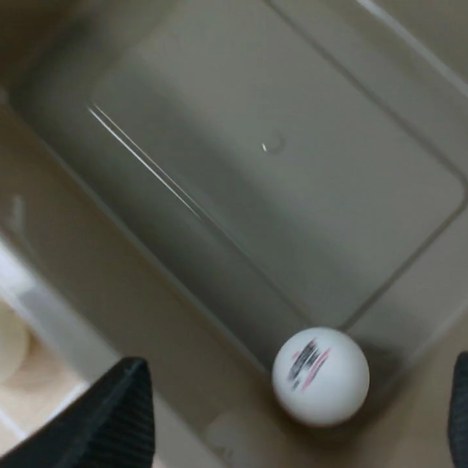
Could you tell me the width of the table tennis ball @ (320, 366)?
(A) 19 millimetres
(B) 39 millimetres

B

